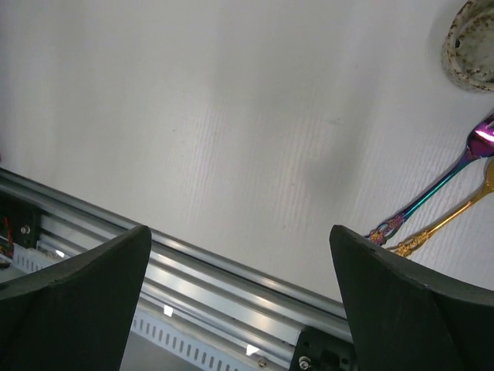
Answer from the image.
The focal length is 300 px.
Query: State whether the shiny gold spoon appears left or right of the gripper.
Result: right
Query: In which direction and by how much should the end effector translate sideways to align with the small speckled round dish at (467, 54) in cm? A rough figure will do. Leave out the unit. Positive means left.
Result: -18
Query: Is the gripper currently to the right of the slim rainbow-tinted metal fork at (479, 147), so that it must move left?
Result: no
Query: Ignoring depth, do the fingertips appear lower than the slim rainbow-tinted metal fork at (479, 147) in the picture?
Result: yes
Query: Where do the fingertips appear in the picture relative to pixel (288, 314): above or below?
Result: above
